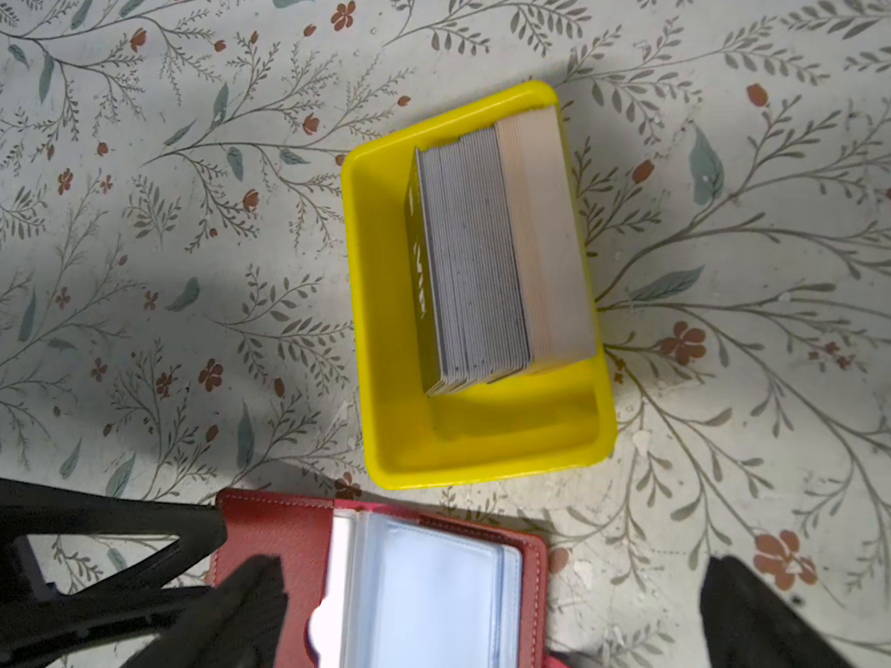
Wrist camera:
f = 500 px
Splitting the image down the middle and listing items per half, on which half's list, right or left, does the red card holder at (x=273, y=524) not appear? -> right
In photo terms, if a rope tied to the red card holder at (x=273, y=524) is pulled rightwards, does the red card holder at (x=273, y=524) move away from the centre or toward the centre? -> toward the centre
